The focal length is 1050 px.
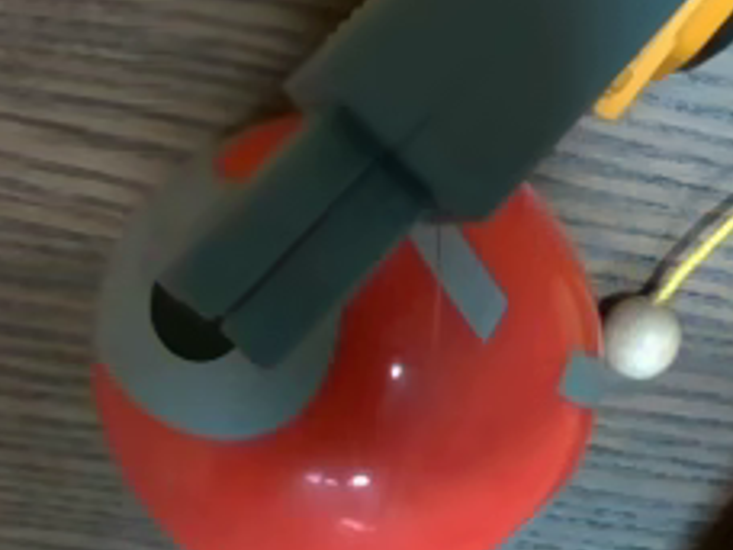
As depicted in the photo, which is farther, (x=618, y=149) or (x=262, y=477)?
(x=618, y=149)

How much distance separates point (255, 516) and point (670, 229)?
0.077 meters

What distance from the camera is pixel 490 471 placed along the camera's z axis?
10.5 cm

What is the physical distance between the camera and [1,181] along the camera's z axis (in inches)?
6.36

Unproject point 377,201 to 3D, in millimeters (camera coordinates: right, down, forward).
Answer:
(1, -4, 64)

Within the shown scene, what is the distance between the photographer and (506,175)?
0.063m

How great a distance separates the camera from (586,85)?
0.207 feet

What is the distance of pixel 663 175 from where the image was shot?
14.8 centimetres

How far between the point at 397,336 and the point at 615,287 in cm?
6.2

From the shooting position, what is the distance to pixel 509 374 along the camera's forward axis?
10.5 centimetres

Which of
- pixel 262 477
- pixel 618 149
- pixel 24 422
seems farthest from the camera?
pixel 24 422

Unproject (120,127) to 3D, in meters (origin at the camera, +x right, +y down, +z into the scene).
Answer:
(-0.034, -0.021, 0.157)

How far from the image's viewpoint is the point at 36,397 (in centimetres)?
16.8

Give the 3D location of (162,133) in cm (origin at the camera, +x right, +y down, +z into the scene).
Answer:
(-2.8, -2.0, 15.7)

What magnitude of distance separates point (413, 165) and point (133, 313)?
0.181 feet

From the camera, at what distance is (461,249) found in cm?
10.5

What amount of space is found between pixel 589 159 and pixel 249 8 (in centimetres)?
5.2

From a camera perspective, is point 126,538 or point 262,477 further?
point 126,538

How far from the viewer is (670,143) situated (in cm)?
14.7

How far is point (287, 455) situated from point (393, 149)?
0.048 m

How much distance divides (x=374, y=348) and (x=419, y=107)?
0.042 meters

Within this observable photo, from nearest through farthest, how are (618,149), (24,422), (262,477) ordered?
(262,477) → (618,149) → (24,422)
